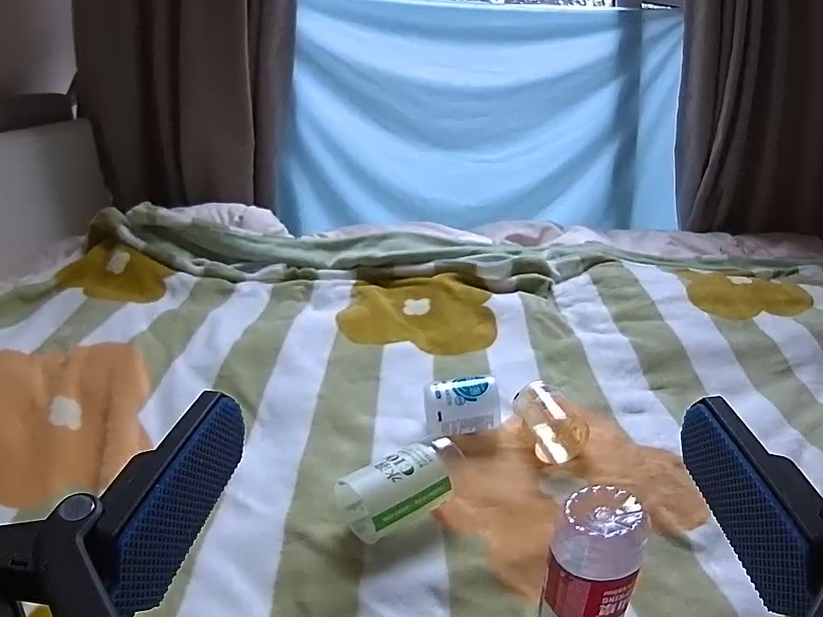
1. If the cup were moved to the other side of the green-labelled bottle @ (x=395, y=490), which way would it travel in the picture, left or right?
Left.
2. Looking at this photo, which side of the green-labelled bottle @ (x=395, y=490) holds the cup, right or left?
Right.
